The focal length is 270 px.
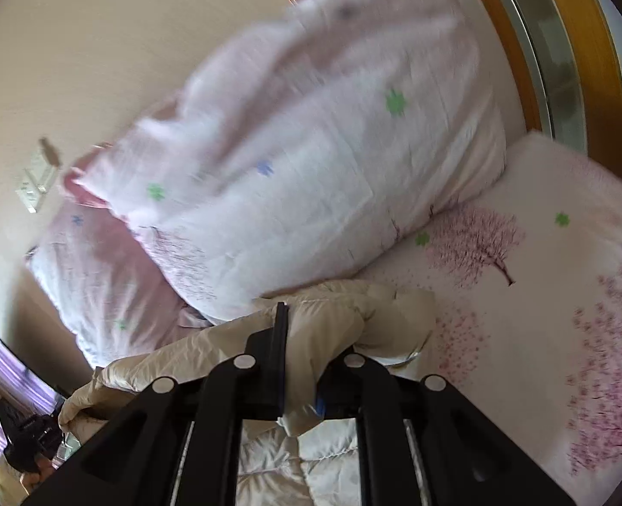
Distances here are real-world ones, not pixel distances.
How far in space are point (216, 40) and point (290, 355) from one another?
1.325 ft

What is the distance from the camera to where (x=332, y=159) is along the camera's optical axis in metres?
0.21

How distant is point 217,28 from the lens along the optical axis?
0.26 metres

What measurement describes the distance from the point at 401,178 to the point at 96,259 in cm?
45.5

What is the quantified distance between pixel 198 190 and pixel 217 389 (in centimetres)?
21.1

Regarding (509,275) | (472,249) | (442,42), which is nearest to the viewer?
(442,42)

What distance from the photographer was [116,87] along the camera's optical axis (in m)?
0.27

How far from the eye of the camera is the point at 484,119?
216 mm

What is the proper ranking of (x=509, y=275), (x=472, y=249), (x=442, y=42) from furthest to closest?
(x=472, y=249), (x=509, y=275), (x=442, y=42)

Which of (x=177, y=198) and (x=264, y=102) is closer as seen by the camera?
(x=264, y=102)

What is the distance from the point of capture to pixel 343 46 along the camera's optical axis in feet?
0.53

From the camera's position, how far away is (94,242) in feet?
1.06

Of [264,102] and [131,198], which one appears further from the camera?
[131,198]

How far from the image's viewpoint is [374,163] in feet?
0.71

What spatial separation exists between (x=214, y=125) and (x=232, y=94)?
30mm

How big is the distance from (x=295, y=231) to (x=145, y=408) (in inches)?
8.68

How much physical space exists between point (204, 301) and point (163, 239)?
0.340 feet

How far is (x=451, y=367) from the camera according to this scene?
0.18 metres

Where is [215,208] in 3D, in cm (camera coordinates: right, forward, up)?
(-9.6, 25.2, 4.5)

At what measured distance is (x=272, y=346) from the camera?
0.286ft

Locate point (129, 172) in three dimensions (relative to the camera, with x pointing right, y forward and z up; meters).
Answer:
(-0.184, 0.215, 0.081)

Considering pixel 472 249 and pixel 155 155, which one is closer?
pixel 155 155

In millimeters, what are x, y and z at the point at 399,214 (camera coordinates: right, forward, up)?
(92, 261, 40)
